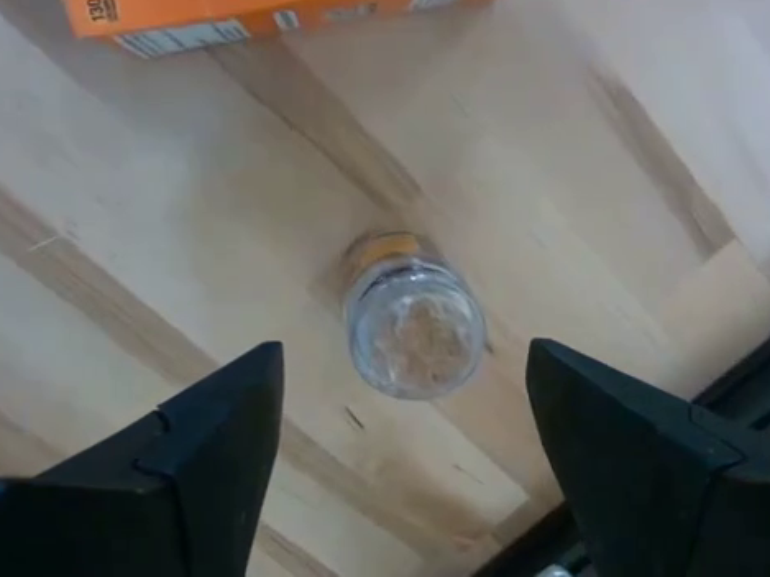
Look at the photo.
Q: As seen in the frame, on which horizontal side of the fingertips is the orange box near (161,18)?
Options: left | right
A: left
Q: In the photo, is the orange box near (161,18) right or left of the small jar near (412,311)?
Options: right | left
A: left
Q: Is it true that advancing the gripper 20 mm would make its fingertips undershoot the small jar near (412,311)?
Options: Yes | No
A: Yes
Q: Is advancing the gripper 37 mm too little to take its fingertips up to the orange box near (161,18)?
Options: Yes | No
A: Yes
